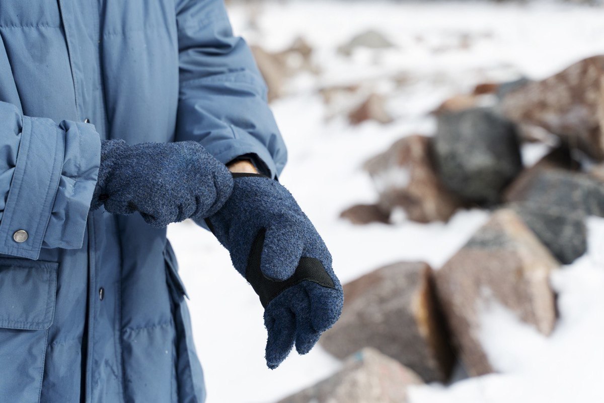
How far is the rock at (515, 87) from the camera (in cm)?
456.2
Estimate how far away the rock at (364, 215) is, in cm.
390.8
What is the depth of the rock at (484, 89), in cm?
541.4
